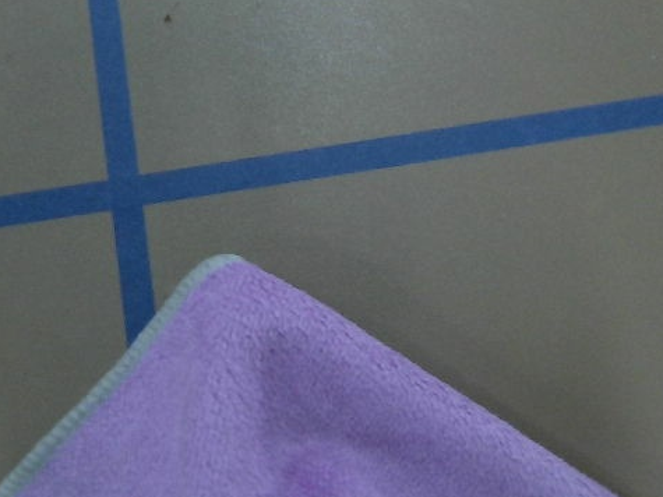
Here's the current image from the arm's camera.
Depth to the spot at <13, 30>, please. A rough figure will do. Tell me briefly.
From the lens, the spot at <13, 30> is about 21 cm away.
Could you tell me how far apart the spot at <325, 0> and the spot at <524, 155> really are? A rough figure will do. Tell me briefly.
The estimated distance from the spot at <524, 155> to the spot at <325, 0> is 8 cm.
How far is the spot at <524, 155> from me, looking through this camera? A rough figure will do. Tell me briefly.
The camera sees the spot at <524, 155> at a depth of 21 cm.
